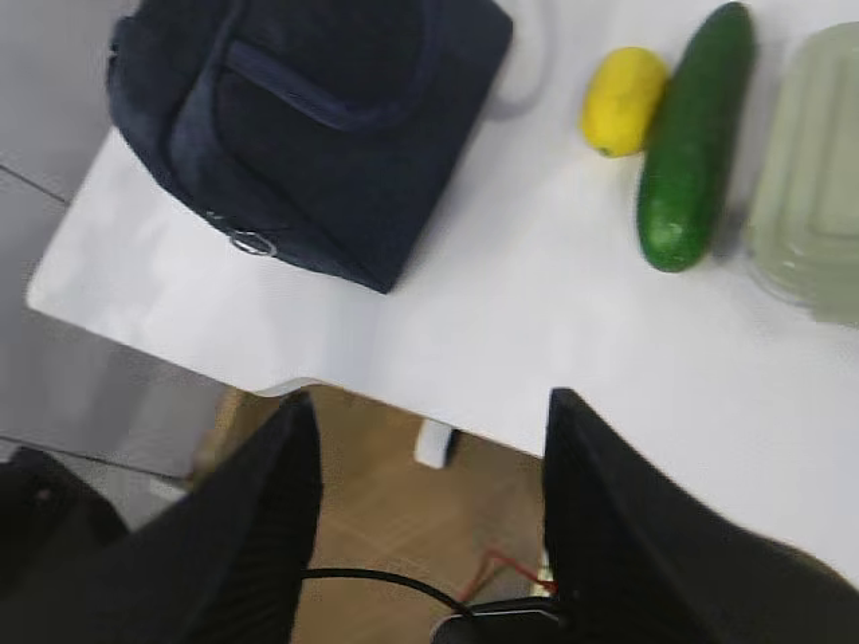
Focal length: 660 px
Prompt: From the wrist camera's point of view, how high or low is the bag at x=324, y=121 relative to the gripper's aim?
Response: 10 millimeters up

Prompt: Which side of the fingers is the bag on, and how far over?
Response: 52 millimeters left

